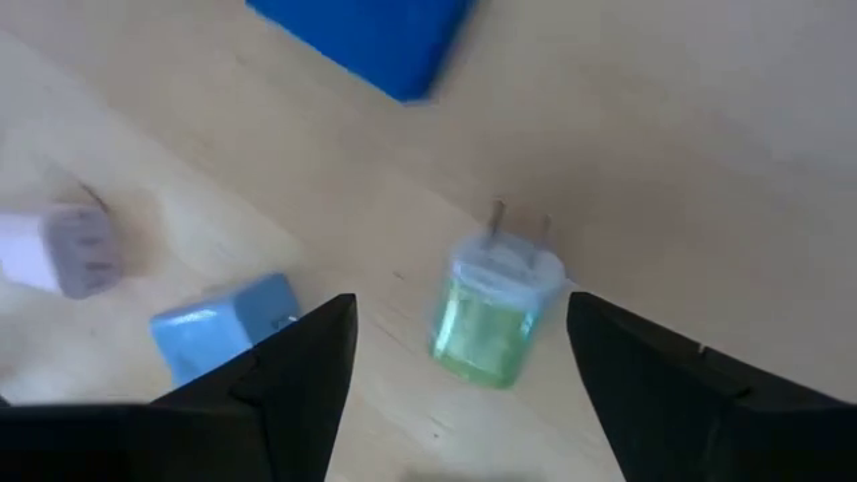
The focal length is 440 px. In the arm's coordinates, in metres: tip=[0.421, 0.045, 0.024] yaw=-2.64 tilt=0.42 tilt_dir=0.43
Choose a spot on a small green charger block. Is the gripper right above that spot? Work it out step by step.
Small green charger block: pixel (496, 311)
Spot straight below the gripper: (474, 304)
Gap right in the image ≈ 0.006 m
Gap up in the image ≈ -0.002 m
Image right, in the arm's axes = (cos(yaw), sin(yaw)) = (cos(-2.64), sin(-2.64)) = (-0.877, -0.481)
Image up, in the arm's axes = (-sin(yaw), cos(yaw)) = (0.481, -0.877)
Move = gap right × image right + gap up × image up = 0.006 × (-0.877, -0.481) + (-0.002) × (0.481, -0.877) = (-0.006, -0.001) m
Target = tip + move = (0.421, 0.045) + (-0.006, -0.001) = (0.415, 0.044) m
Length of the move = √((-0.006)² + (-0.001)²) = 0.006 m
Lined up (within 0.02 m)? 0.006 < 0.02, so yes
